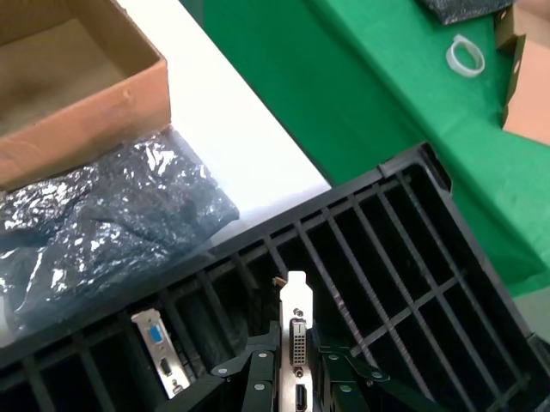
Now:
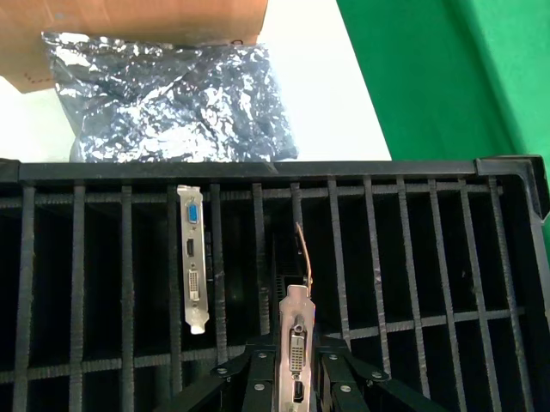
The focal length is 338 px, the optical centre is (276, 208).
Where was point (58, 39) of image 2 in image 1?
out of view
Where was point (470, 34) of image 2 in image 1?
[351, 45]
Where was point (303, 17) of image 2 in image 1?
[202, 82]
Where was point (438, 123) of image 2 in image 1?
[352, 124]
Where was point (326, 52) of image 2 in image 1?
[235, 108]
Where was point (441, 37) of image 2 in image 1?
[327, 52]
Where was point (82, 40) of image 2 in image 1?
out of view
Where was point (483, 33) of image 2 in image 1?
[361, 42]
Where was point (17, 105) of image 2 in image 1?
out of view
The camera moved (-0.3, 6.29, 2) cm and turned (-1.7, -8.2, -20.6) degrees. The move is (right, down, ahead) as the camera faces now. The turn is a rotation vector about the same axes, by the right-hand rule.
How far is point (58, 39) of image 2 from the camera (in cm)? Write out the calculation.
Same point in image 1: out of view, so can't triangulate
Depth by eye: about 32.9 cm
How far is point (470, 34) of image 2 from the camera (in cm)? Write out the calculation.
Same point in image 1: (351, 45)
Lens distortion: small
Without the rotation = (351, 45) rotated by (1.7, 8.2, 20.6) degrees = (464, 72)
Parallax in y = 72 - 34 = 38 px
Pixels from centre = 72 - 208 = -136 px
Depth = (focal length * move down - pixels from centre * move ahead) / parallax = (338 * 6.29 - (-136) * 2) / 38 = (2126.02 - (-272)) / 38 = 2398.02 / 38 = 63.1 cm
